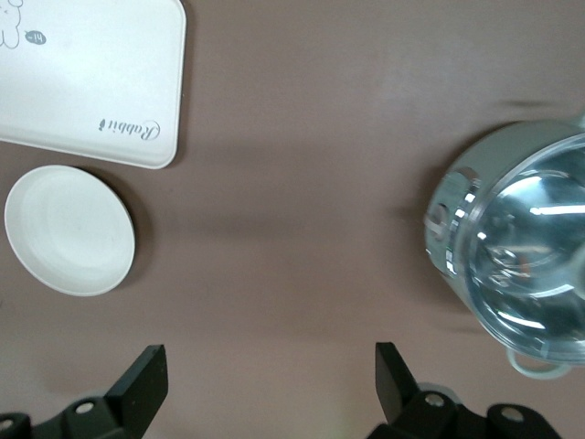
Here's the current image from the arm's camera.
[INFO] closest to lens, the plate at (69, 230) or the tray at (110, 81): The tray
[INFO] width of the plate at (69, 230) in scene: 19.8 cm
